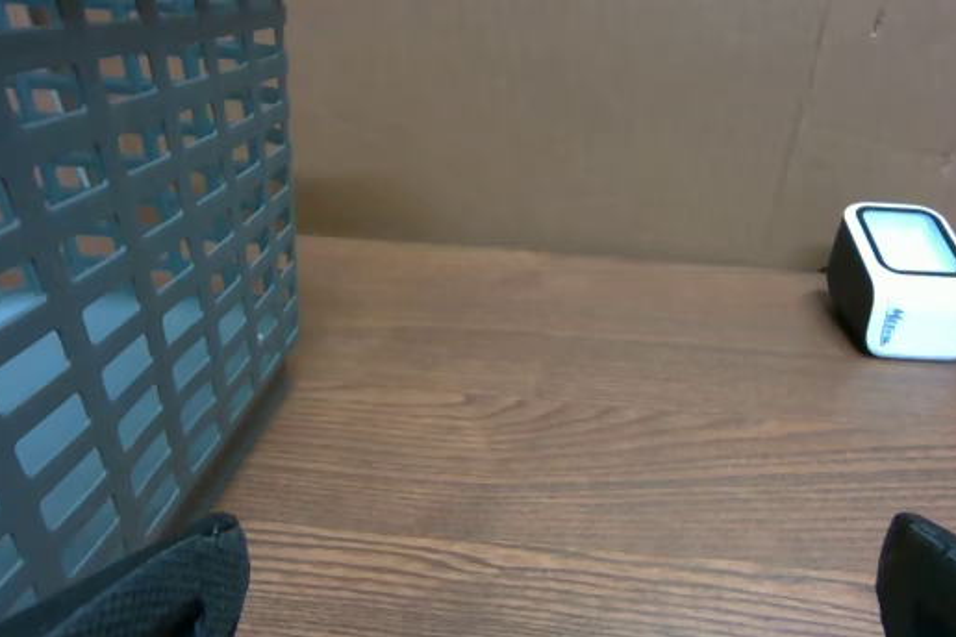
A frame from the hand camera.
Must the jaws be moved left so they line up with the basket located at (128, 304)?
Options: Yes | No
Yes
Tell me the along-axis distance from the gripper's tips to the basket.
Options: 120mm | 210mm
120mm
